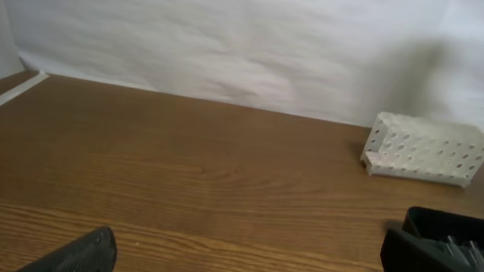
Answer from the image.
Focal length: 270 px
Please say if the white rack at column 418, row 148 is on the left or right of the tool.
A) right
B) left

A

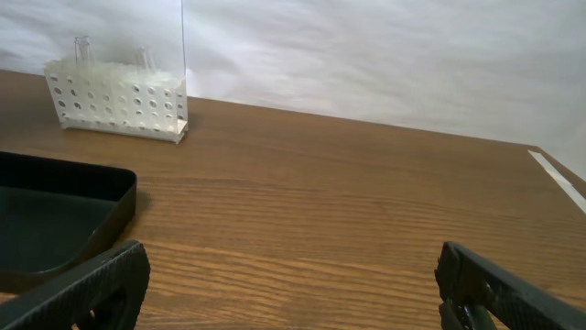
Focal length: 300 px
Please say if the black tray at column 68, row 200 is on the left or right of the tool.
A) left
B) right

A

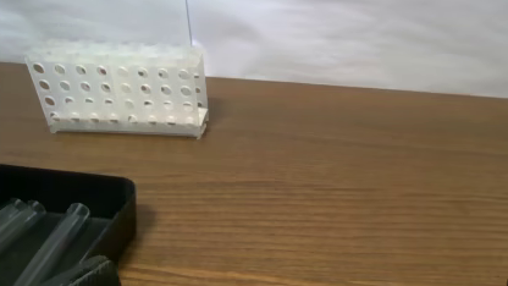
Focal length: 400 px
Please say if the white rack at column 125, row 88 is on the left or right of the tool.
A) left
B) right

A

